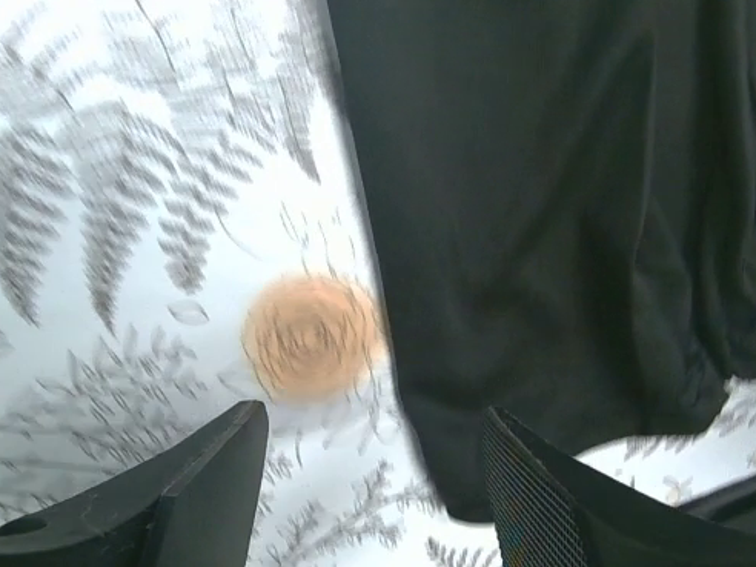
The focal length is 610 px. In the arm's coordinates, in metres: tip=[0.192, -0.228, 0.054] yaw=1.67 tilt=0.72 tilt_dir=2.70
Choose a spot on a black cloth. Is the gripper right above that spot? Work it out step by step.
Black cloth: at (620, 166)
Spot straight below the gripper: (319, 374)
Error right in the image ≈ 0.096 m
Error up in the image ≈ 0.061 m
Image right, in the arm's axes = (cos(yaw), sin(yaw)) = (cos(1.67), sin(1.67)) = (-0.099, 0.995)
Image up, in the arm's axes = (-sin(yaw), cos(yaw)) = (-0.995, -0.099)
Move = error right × image right + error up × image up = 0.096 × (-0.099, 0.995) + 0.061 × (-0.995, -0.099) = (-0.070, 0.089) m
Target = tip + move = (0.192, -0.228) + (-0.070, 0.089) = (0.122, -0.139) m
Distance to move = √((-0.070)² + 0.089²) = 0.113 m
Lined up (within 0.02 m)? 0.113 ≥ 0.02, so no
